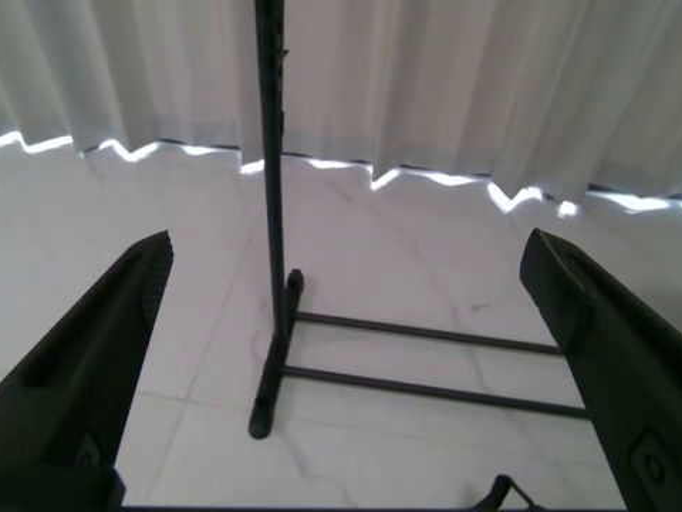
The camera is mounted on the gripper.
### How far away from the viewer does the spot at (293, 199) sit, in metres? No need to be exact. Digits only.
1.35

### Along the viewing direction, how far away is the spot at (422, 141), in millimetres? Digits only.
1400

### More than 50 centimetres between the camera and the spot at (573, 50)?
yep

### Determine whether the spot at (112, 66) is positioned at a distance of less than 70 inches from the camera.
yep

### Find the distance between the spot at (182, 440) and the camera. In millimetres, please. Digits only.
804

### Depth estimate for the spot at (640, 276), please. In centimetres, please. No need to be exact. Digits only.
123

